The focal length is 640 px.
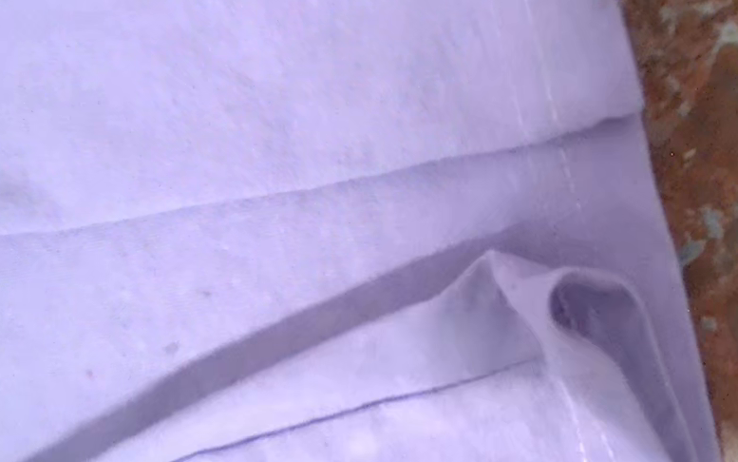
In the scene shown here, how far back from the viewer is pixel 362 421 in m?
0.14

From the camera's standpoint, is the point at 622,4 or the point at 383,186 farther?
the point at 383,186

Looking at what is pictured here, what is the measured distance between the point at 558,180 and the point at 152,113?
81mm

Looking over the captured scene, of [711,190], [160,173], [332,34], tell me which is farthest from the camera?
[160,173]

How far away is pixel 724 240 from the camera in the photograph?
10.1cm

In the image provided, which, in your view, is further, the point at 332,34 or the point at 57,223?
the point at 57,223

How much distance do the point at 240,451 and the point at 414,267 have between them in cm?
5.8

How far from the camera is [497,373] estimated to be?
0.385ft

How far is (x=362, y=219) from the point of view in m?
0.13

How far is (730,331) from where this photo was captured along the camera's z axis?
0.10 metres

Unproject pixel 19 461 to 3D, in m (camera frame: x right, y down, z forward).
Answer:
(-0.080, 0.051, 0.177)

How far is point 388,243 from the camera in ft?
0.41

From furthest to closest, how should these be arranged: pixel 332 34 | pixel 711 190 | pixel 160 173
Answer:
pixel 160 173
pixel 332 34
pixel 711 190

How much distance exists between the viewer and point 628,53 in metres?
0.10

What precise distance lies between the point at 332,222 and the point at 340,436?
0.04 metres

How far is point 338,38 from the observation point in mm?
120

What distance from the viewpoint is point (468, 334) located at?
0.382ft

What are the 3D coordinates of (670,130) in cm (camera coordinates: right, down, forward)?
(5.1, -1.6, 10.1)

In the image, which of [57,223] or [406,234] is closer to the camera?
[406,234]

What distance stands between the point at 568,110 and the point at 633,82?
0.037 feet

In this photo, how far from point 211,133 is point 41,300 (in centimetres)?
6.0

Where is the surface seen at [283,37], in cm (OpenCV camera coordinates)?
(-1.4, -3.3, 12.4)

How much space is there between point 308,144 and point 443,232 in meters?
0.03
